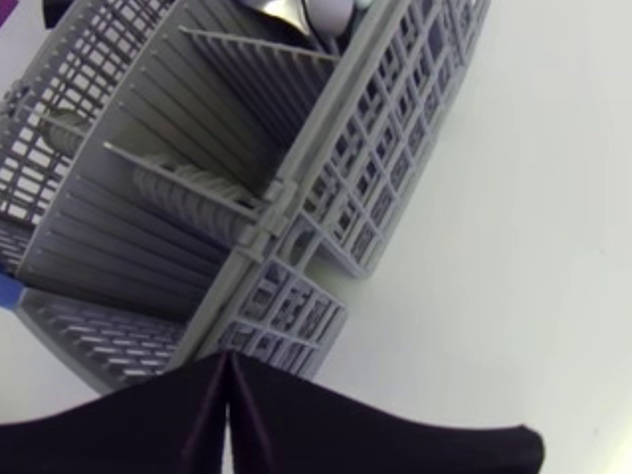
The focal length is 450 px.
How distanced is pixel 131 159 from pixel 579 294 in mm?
193

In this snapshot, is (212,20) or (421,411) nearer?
(212,20)

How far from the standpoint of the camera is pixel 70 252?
13.9 cm

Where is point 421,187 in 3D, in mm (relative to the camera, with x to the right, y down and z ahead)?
(53, -24, 220)

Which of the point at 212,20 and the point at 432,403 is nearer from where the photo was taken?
the point at 212,20

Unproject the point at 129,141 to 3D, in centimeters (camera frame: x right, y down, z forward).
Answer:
(-6.3, -3.3, 14.3)

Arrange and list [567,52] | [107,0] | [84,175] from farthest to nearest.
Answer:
[567,52] > [107,0] > [84,175]

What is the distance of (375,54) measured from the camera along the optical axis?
111 mm

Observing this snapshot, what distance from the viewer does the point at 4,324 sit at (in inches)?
11.26

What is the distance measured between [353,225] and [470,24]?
12.4cm

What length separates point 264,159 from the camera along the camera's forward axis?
200mm

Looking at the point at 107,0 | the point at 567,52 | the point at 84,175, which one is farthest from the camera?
the point at 567,52

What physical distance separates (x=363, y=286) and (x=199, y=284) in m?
0.077

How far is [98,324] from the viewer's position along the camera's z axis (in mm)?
137

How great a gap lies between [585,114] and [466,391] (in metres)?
0.152

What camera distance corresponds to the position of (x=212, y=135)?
6.77 inches

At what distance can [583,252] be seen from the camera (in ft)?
0.607

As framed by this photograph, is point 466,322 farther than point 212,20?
Yes

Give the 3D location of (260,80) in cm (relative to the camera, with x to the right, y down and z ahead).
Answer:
(-1.8, -5.6, 15.3)

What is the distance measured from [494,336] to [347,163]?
0.370 ft

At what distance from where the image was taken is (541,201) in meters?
0.198

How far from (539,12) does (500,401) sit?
21.7cm

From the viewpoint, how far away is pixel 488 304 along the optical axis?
0.193 metres
